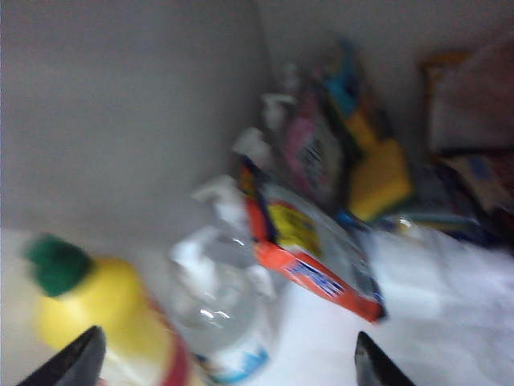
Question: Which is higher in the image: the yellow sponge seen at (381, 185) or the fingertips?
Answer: the yellow sponge seen at (381, 185)

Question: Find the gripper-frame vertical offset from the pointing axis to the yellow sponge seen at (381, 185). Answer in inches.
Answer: 5.5 inches down

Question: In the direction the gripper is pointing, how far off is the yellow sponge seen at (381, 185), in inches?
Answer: 12.5 inches

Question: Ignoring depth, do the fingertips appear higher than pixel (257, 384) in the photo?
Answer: yes

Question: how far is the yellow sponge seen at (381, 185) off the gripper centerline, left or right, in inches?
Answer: 5.7 inches right

